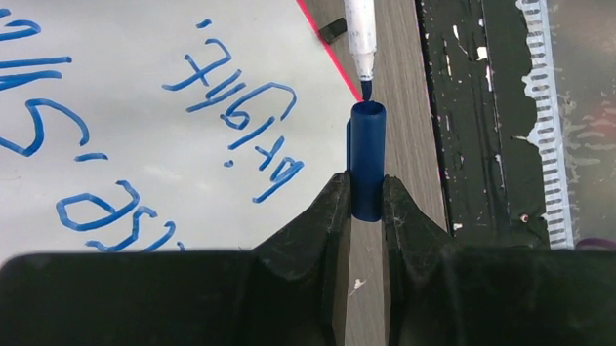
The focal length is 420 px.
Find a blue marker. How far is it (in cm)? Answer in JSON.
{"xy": [366, 139], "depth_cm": 13.2}
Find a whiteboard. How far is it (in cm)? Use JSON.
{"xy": [156, 98], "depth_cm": 25.4}
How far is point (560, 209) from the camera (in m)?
0.444
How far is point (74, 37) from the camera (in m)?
0.230
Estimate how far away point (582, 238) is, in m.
0.450
